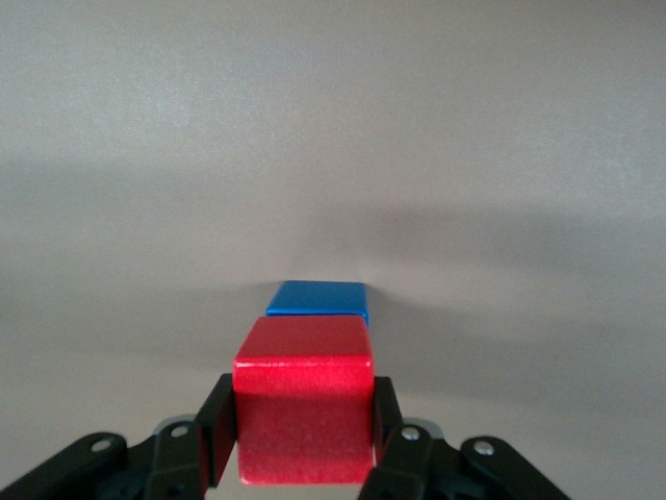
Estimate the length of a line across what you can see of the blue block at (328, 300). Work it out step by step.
Actual span ≈ 4.9 cm
Edge pixels: (274, 295), (367, 305)
Apparent span = √((367 − 274)² + (305 − 295)²) = 94 px
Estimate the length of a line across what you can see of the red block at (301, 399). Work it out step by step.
Actual span ≈ 4.8 cm
Edge pixels: (235, 399), (372, 399)
Apparent span = 372 − 235 = 137 px
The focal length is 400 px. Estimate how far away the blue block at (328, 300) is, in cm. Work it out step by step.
Distance = focal length × actual span ÷ apparent span = 400 × 4.9 ÷ 94 = 20.9 cm
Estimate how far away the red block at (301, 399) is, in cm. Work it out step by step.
Distance = focal length × actual span ÷ apparent span = 400 × 4.8 ÷ 137 = 14.0 cm
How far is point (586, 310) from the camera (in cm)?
22.9
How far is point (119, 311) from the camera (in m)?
0.243
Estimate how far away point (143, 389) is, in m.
0.252
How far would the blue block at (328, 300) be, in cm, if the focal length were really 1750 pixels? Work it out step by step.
Distance = focal length × actual span ÷ apparent span = 1750 × 4.9 ÷ 94 = 91.2 cm
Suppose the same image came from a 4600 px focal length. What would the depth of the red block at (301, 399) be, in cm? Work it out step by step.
Distance = focal length × actual span ÷ apparent span = 4600 × 4.8 ÷ 137 = 161.2 cm
